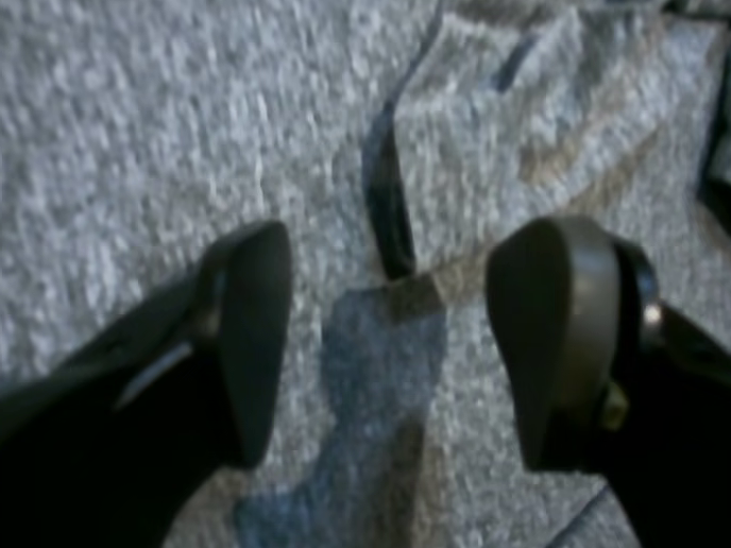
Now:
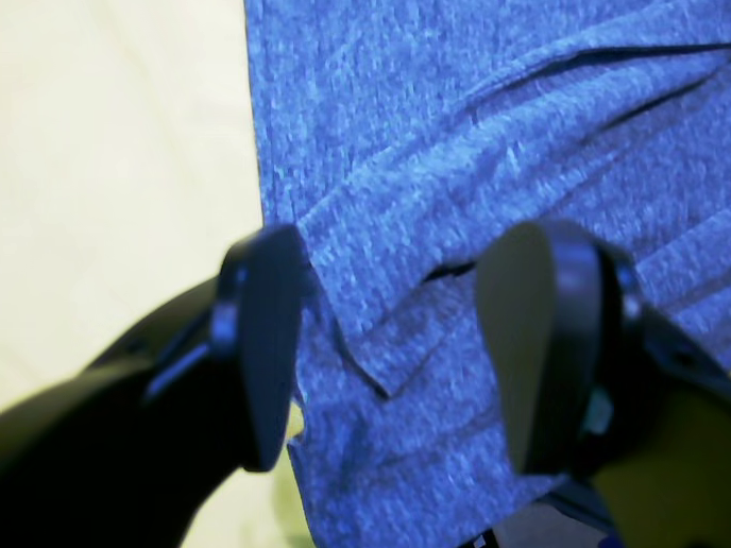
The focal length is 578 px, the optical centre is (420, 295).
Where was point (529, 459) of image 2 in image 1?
on the gripper
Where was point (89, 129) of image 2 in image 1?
out of view
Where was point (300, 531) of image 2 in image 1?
out of view
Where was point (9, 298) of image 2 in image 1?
out of view
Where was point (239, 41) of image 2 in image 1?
out of view
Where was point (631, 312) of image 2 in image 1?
on the gripper
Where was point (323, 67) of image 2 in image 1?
out of view
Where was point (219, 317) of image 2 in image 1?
on the gripper
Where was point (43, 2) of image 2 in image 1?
out of view
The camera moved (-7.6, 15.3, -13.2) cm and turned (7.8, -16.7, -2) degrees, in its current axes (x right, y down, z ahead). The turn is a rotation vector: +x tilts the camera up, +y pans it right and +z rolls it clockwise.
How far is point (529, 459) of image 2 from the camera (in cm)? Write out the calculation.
Same point in image 1: it moves with the camera, so can't triangulate
Depth by eye ≈ 9.2 cm
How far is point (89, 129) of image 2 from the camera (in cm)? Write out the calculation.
Same point in image 1: out of view, so can't triangulate
Depth by eye ≈ 21.2 cm
